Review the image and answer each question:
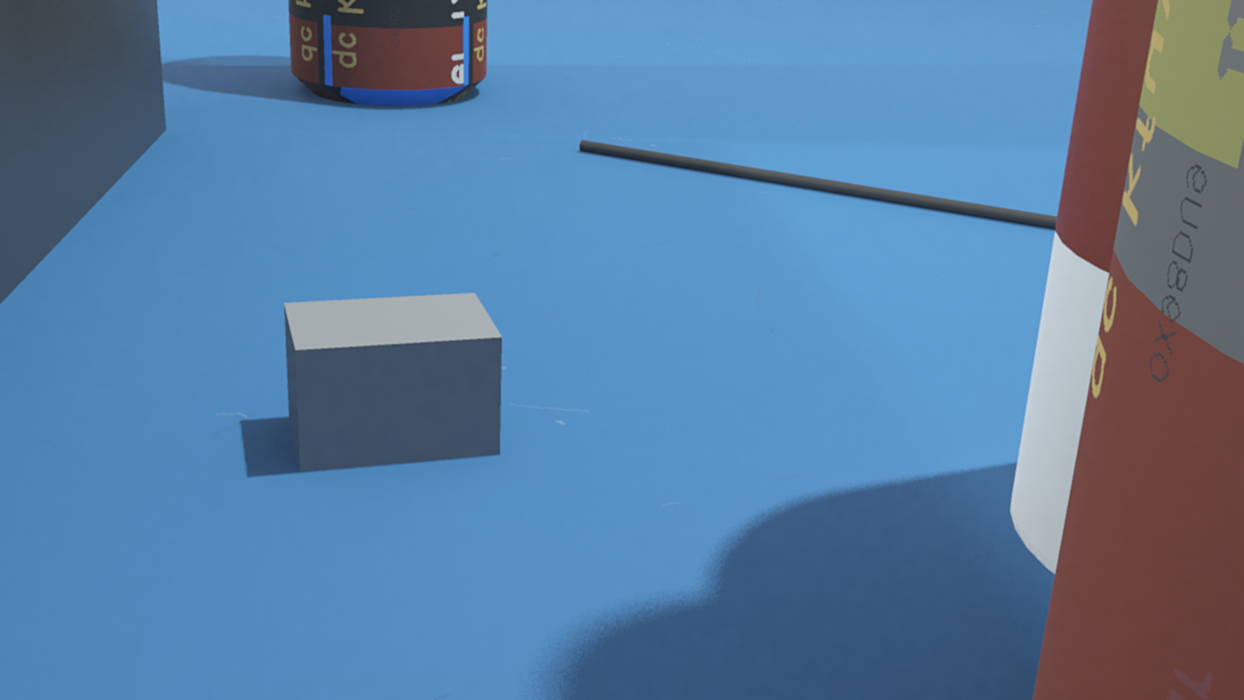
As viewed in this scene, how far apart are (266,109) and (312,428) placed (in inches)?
9.53

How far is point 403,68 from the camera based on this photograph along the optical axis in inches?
16.39

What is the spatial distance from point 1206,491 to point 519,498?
0.114 meters

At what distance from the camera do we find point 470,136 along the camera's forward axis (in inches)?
15.47

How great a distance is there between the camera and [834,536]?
185 mm

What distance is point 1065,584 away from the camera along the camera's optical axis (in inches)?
4.39

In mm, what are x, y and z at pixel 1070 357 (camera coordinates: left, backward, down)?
(-55, -172, 1)

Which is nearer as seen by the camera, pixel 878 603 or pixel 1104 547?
pixel 1104 547

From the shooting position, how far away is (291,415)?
0.205 m

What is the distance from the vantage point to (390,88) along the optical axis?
41.8cm

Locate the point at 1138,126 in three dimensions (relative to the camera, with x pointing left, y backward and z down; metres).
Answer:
(-0.038, -0.102, -0.016)

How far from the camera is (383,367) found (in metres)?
0.193

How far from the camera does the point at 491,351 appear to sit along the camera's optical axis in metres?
0.197

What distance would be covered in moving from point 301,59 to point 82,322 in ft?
0.650

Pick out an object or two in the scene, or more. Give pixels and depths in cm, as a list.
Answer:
- block [392, 380]: 19.4 cm

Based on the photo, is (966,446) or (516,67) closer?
(966,446)

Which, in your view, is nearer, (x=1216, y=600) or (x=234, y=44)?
(x=1216, y=600)

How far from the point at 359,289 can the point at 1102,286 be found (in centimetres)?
14.8
